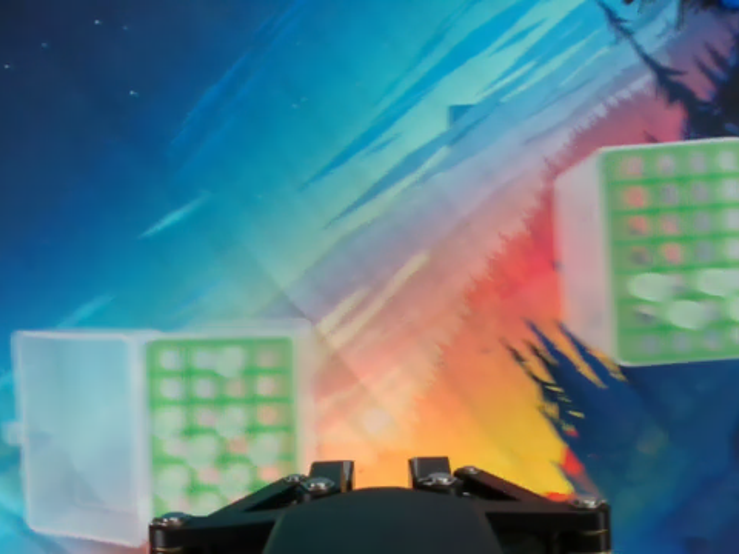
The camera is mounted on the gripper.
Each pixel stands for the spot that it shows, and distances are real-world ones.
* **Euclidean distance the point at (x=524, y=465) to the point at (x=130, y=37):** 44.4 centimetres.
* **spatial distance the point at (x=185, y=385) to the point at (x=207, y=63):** 25.8 centimetres.
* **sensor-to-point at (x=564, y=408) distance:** 53.6 centimetres.
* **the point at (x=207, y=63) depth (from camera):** 53.1 centimetres.
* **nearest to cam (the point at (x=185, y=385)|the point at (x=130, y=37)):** The point at (x=185, y=385).
